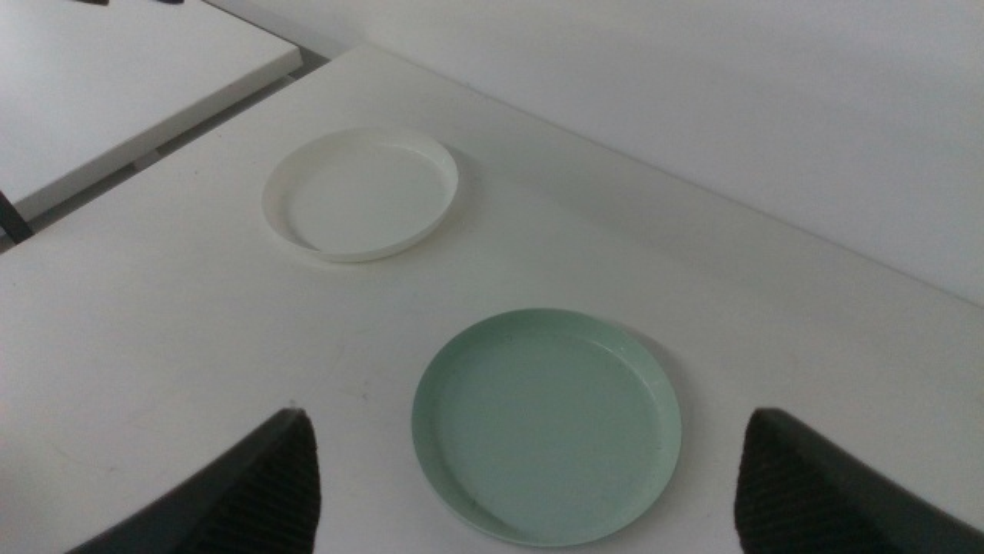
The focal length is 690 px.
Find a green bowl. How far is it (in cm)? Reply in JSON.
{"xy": [548, 423], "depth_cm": 49.9}
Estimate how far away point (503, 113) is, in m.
0.758
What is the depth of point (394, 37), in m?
0.841
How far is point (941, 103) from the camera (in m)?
0.477
